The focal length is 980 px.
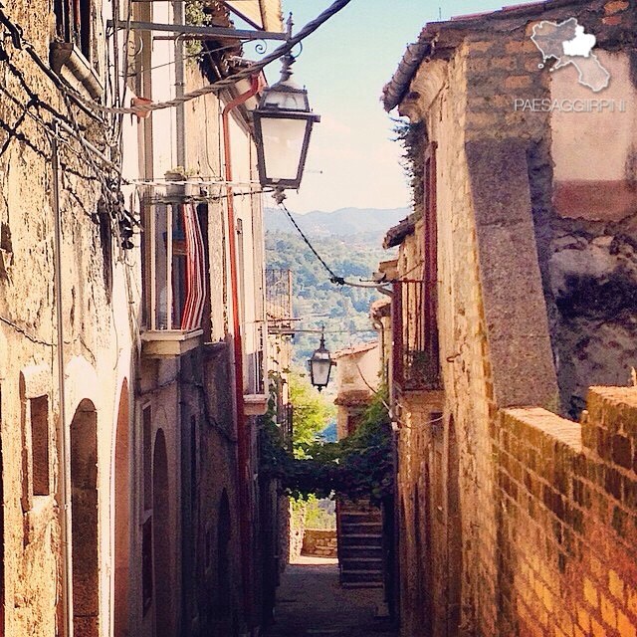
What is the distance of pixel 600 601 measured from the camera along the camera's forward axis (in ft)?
15.6

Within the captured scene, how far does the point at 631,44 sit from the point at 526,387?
3283 millimetres

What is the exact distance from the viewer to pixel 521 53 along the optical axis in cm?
820

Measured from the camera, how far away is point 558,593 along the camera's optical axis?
5.52m

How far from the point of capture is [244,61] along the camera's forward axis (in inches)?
512

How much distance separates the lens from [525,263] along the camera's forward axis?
7656 millimetres

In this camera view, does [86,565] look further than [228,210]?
No

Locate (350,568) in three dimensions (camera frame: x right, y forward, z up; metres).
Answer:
(0.74, 22.52, -5.75)

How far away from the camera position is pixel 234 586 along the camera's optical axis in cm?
1452

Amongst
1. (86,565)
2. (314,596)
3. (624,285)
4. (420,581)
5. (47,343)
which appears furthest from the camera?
(314,596)

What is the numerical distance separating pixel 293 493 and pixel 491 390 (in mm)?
10073

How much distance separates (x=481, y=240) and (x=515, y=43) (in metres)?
1.76

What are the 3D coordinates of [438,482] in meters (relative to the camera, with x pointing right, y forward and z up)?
(1.34, 10.98, -1.83)

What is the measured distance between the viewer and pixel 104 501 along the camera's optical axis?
687 centimetres

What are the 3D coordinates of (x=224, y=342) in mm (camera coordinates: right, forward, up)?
(-1249, 13008, -324)

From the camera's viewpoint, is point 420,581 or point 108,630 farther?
point 420,581

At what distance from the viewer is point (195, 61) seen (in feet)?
39.5

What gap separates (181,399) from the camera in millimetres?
10750

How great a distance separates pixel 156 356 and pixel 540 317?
3439mm

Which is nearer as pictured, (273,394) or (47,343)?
(47,343)

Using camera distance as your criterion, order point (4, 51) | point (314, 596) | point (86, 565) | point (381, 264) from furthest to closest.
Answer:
point (314, 596) → point (381, 264) → point (86, 565) → point (4, 51)

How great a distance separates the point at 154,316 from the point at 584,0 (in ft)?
15.6

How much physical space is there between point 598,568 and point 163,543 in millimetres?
5886
